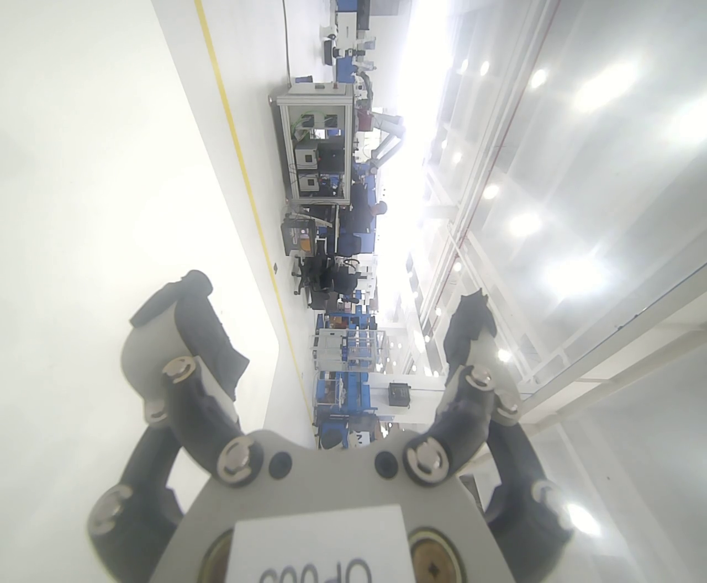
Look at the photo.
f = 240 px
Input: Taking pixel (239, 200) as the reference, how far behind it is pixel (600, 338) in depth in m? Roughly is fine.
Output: 1.4 m
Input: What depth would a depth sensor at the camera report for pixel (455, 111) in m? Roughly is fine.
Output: 5.8 m
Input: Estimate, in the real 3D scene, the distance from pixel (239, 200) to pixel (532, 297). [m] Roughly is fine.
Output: 5.1 m
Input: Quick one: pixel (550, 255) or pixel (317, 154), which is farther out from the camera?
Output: pixel (550, 255)
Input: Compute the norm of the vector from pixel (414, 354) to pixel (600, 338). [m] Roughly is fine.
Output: 4.4 m
